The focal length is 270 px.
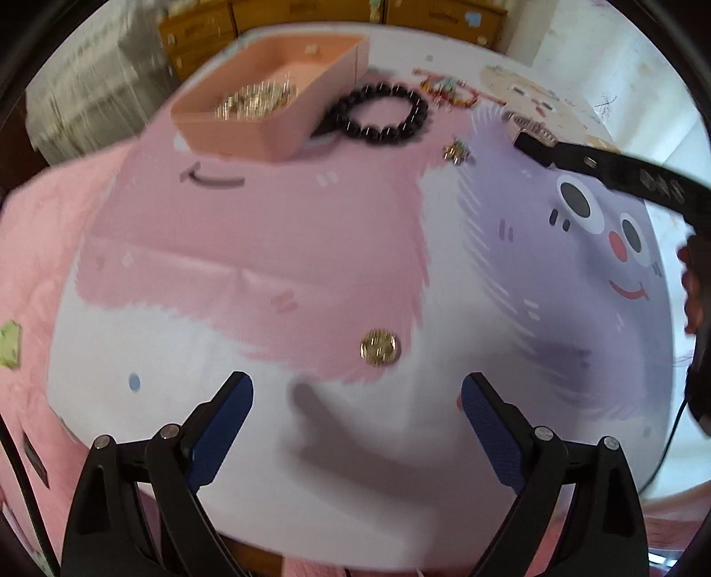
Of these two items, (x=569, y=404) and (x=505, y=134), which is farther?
(x=505, y=134)

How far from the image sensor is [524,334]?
146mm

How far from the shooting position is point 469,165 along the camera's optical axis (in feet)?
0.601

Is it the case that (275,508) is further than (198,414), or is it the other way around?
(275,508)

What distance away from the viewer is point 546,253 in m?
0.162

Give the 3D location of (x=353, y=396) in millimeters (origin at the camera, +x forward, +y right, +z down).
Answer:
(138, 0, 50)

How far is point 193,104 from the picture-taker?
18.5 cm

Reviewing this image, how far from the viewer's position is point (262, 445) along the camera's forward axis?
0.427ft

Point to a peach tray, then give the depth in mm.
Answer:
(267,133), 165 mm

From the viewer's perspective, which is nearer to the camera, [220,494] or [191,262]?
[220,494]

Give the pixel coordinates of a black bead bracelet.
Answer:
[382,113]

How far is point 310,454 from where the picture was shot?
12.9 cm

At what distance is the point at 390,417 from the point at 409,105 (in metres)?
0.258

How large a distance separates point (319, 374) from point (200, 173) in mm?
186

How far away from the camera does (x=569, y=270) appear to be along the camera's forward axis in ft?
0.521

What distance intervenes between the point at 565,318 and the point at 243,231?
0.228 metres

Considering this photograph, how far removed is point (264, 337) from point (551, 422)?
0.188 m

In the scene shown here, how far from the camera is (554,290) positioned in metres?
0.154

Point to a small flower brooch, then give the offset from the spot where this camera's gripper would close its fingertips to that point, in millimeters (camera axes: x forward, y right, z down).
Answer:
(456, 151), offset (57, 83, -157)

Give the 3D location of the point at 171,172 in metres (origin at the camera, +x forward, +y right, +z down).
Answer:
(0.186, -0.164, -0.116)
